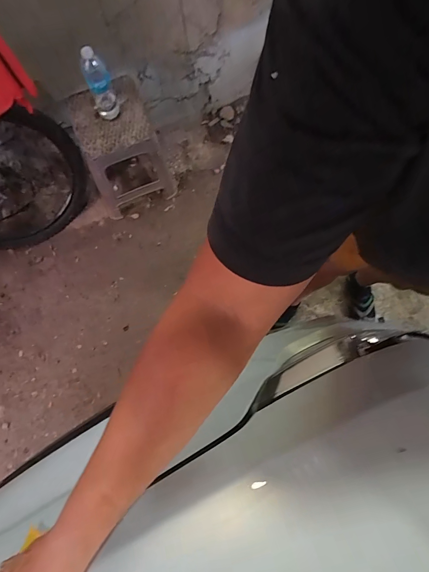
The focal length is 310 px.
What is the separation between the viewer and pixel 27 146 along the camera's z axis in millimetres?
1415

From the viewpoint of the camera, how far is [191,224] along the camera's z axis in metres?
1.548

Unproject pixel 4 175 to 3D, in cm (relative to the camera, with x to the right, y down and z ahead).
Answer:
(-80.2, -41.8, 116.4)

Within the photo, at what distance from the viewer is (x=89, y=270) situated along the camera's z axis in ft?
4.867

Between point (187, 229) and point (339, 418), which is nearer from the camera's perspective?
point (339, 418)

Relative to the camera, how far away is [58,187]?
1537 millimetres

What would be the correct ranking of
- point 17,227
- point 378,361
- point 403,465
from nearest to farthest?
point 403,465, point 378,361, point 17,227

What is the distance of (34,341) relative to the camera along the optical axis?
4.532ft

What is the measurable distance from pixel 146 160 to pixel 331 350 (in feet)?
4.709

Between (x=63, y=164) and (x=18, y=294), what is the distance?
2.309 feet

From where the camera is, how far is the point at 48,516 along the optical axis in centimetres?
38.0

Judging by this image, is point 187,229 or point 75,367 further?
point 187,229

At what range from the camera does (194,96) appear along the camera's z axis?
61.52 inches

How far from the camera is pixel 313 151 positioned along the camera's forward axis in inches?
7.06

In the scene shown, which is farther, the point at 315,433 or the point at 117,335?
the point at 117,335

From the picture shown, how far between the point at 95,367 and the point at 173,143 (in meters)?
1.170

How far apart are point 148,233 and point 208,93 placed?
752mm

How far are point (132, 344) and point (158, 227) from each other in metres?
0.579

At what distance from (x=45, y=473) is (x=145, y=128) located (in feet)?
3.687

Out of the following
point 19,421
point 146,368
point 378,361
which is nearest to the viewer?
point 146,368

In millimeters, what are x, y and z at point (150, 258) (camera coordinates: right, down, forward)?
(-315, -131, 1496)

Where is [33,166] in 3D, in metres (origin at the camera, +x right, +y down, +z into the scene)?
(-0.881, -0.576, 1.490)

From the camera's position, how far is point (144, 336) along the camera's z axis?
1.375m
